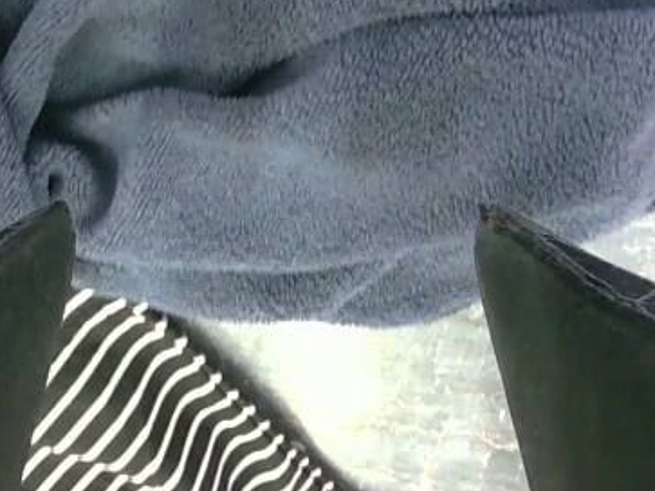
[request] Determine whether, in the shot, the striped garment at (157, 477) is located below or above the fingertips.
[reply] Below.
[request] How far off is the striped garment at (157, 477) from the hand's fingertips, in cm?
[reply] 14.0 centimeters.
